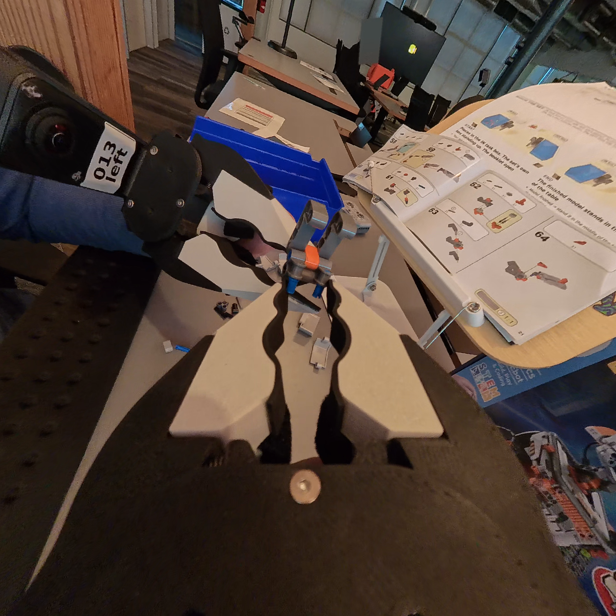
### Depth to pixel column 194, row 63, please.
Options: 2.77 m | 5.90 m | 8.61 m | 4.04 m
4.04 m

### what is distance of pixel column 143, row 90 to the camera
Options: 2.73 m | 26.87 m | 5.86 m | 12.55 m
2.73 m

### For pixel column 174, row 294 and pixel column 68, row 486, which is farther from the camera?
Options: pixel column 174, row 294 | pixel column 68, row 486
pixel column 174, row 294

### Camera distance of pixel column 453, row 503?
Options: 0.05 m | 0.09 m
0.05 m

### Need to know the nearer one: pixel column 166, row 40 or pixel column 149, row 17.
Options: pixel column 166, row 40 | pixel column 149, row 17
pixel column 149, row 17

